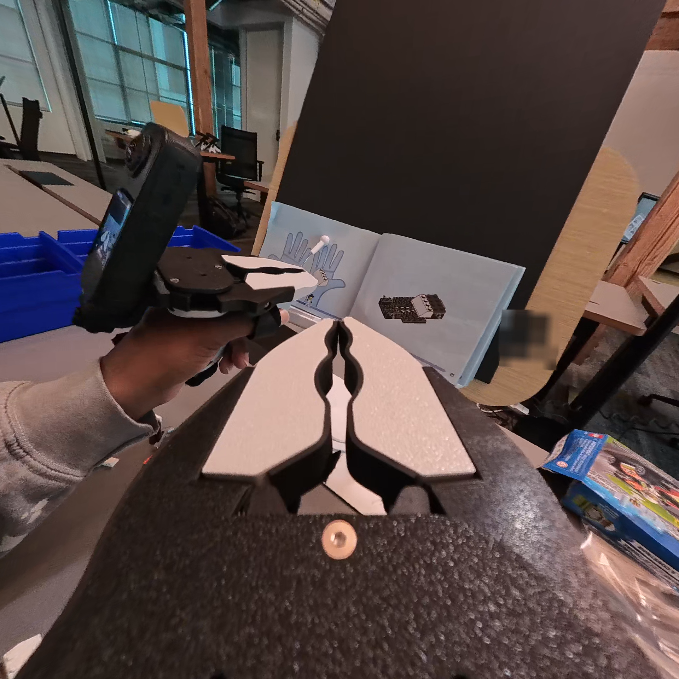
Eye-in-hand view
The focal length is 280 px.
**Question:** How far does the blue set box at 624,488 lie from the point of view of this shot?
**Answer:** Approx. 0.35 meters

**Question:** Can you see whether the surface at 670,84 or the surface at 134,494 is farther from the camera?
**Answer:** The surface at 670,84

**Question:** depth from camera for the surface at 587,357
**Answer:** Approx. 2.29 meters

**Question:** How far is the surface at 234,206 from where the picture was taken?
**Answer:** Approx. 4.08 meters

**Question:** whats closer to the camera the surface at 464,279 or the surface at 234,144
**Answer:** The surface at 464,279

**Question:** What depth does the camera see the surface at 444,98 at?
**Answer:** Approx. 0.27 meters

